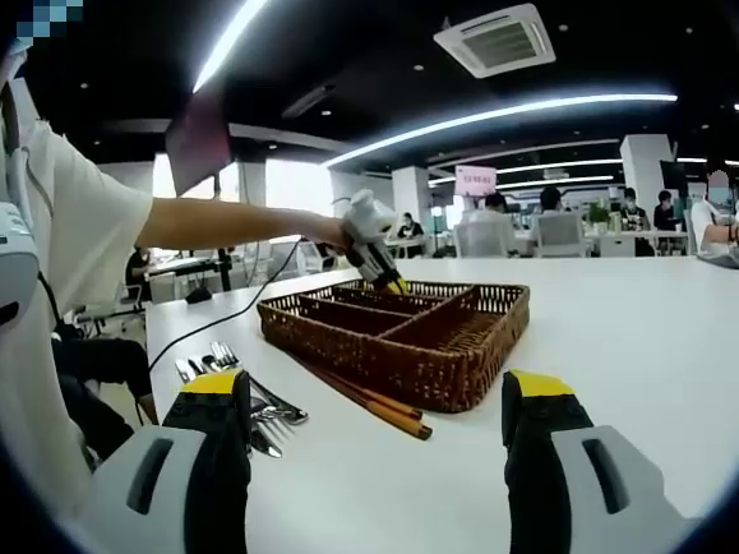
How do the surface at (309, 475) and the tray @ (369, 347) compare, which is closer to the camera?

the surface at (309, 475)

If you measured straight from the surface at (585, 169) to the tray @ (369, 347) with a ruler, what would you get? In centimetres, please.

approximately 548.7 cm

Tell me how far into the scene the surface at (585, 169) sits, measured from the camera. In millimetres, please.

approximately 3478 mm

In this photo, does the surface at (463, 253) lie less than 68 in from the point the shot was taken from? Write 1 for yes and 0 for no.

0

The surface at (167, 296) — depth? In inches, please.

approximately 82.2 in

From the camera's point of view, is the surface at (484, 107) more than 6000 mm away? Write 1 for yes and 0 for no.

0

